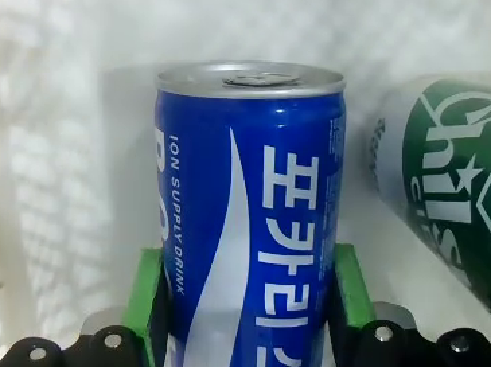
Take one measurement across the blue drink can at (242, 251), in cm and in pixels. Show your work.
Physical span ≈ 4.4 cm
Edge pixels: (163, 247), (332, 257)
Span in pixels = √((332 − 163)² + (257 − 247)²) = 169 px
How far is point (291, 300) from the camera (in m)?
0.117
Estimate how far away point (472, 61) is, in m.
0.164
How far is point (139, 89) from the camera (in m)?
0.165
